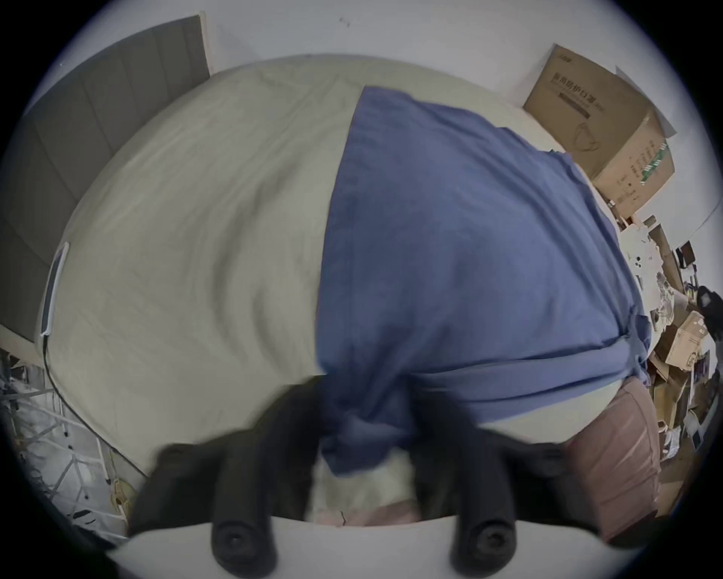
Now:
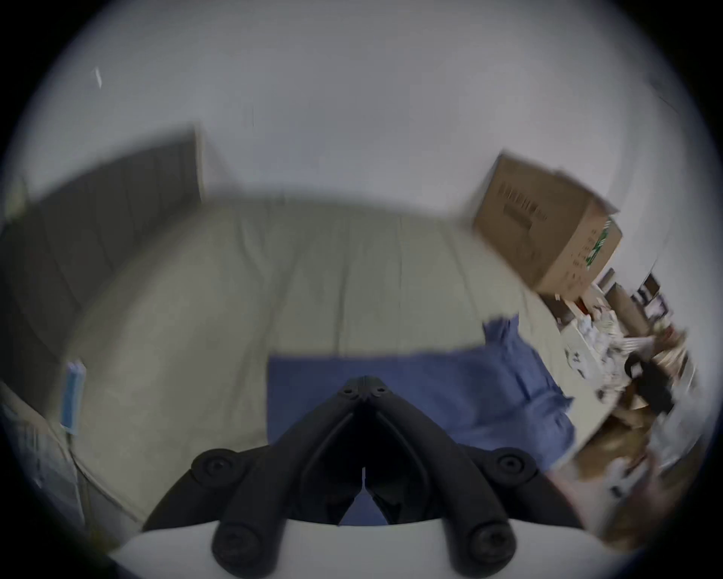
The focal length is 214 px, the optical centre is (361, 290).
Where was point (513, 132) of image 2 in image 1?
out of view
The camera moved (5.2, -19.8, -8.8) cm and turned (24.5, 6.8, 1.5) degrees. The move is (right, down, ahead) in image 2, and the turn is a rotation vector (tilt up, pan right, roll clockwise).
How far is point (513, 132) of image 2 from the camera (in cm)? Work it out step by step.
In image 1: out of view, so can't triangulate
Depth ~ 73.9 cm
